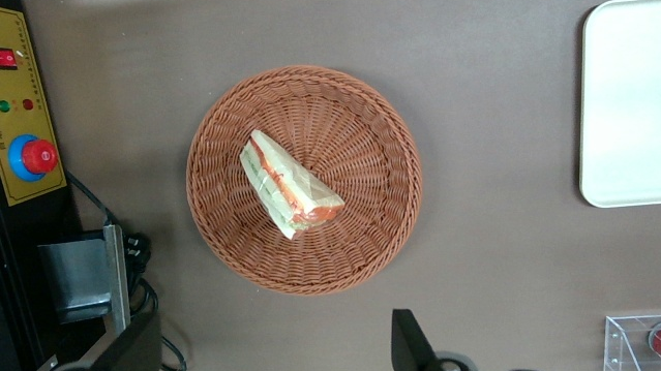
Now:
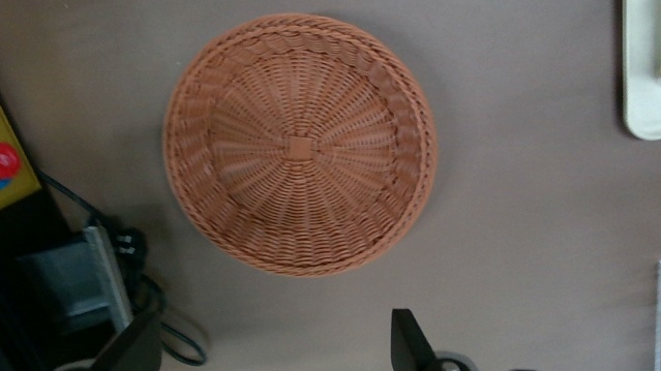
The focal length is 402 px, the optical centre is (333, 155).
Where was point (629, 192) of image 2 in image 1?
[582, 252]
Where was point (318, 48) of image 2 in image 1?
[331, 96]
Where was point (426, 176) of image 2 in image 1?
[411, 215]
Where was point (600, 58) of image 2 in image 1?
[562, 134]
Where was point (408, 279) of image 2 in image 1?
[384, 310]
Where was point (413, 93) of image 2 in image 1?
[407, 143]
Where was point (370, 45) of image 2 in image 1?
[376, 100]
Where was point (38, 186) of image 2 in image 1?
[64, 184]
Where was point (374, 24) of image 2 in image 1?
[380, 83]
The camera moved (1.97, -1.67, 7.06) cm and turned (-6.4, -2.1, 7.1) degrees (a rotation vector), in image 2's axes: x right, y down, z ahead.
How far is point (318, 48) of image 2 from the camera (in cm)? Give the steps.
Match in image 1: (331, 96)
Lens distortion: small
Corrected for the turn = (331, 96) rotated by (6.4, 2.1, -7.1) degrees = (336, 49)
Shift in x = 336 - 318 = 18 px
Pixels from centre = 336 - 333 = 3 px
Depth = (focal length * move right - pixels from centre * move ahead) / shift = (402 * 1.97 - 3 * 7.06) / 18 = (791.94 - 21.18) / 18 = 770.76 / 18 = 42.8 cm
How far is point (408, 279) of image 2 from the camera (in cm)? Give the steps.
Match in image 1: (384, 310)
Lens distortion: small
Corrected for the turn = (384, 310) rotated by (6.4, 2.1, -7.1) degrees = (413, 253)
Shift in y = 253 - 279 = -26 px
Pixels from centre = 253 - 155 = 98 px
Depth = (focal length * move down - pixels from centre * move ahead) / shift = (402 * (-1.67) - 98 * 7.06) / (-26) = (-671.34 - 691.88) / (-26) = -1363.22 / (-26) = 52.4 cm
